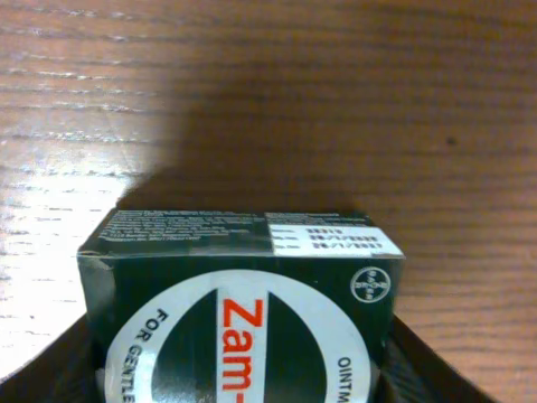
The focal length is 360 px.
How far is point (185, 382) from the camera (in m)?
0.068
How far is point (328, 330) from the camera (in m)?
0.066
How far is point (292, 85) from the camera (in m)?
0.083
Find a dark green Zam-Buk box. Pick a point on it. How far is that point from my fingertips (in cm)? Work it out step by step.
Where the fingertips would meet: pixel (242, 333), depth ≈ 9.5 cm
Dark green Zam-Buk box: pixel (239, 300), depth ≈ 6.4 cm
Forward = object depth - fingertip depth = 6.4 - 9.5 = -3.1 cm
Right of the fingertips ≈ 0.0 cm
Down from the fingertips ≈ -1.7 cm
Straight-line distance = √(forward² + right² + down²) = √((-3.1)² + 0.0² + (-1.7)²) = 3.5 cm
